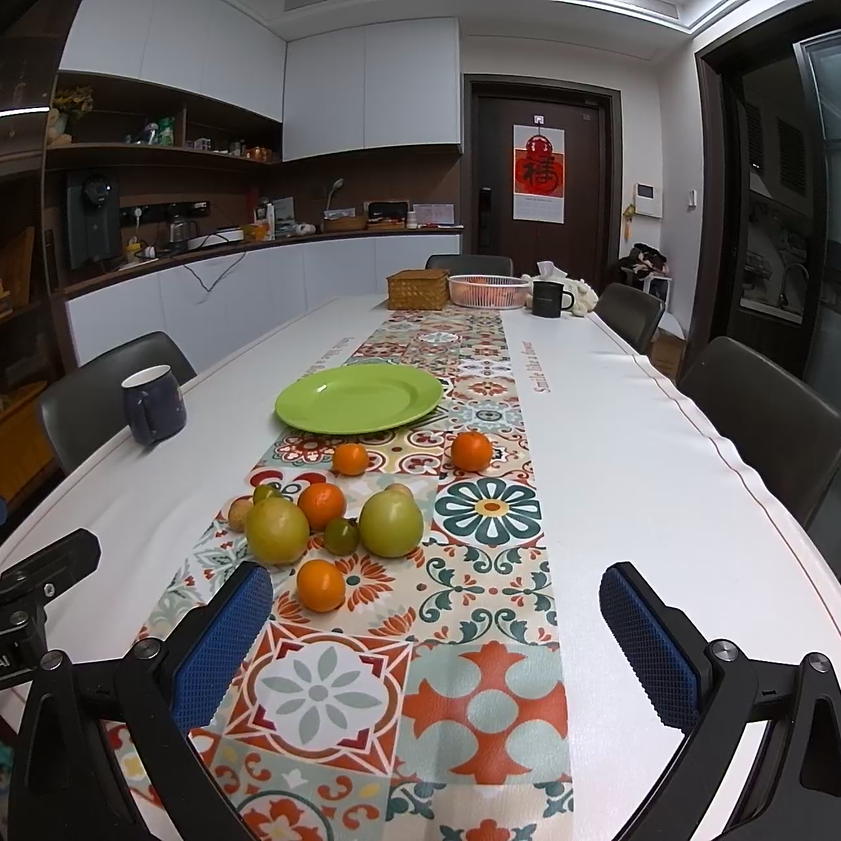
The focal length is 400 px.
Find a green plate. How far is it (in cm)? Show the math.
Location: (352, 398)
Endpoints: (276, 411), (441, 387)
Apparent size = √((441 - 276)² + (411 - 387)²) = 167 px
Physical size ≈ 21.3 cm
Distance = focal length · physical size / apparent size = 400 · 21.3 / 167 = 51.0 cm
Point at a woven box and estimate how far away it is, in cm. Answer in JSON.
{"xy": [414, 287], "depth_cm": 104.7}
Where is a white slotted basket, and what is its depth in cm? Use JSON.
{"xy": [471, 290], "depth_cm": 108.2}
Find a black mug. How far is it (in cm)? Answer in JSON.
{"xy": [155, 410], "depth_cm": 42.1}
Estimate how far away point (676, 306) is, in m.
1.83
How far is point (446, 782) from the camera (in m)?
0.15
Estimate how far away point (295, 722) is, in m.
0.17
